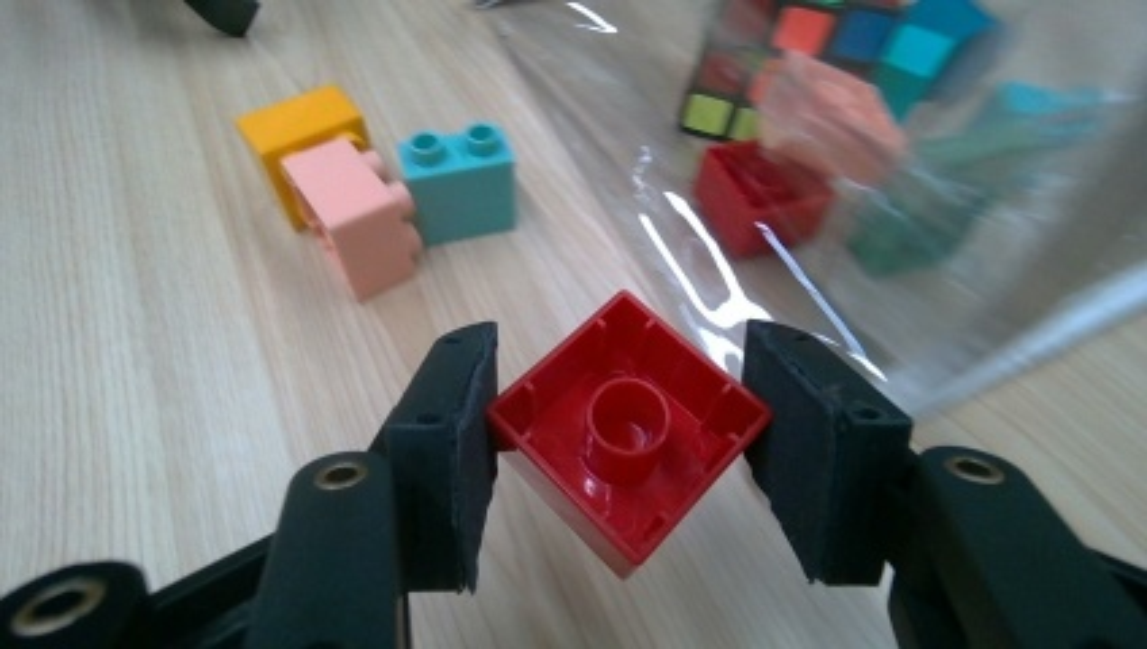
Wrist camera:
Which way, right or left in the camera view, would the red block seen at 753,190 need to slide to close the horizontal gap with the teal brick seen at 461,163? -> Left
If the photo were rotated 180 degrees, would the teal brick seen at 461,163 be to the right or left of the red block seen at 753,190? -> Right
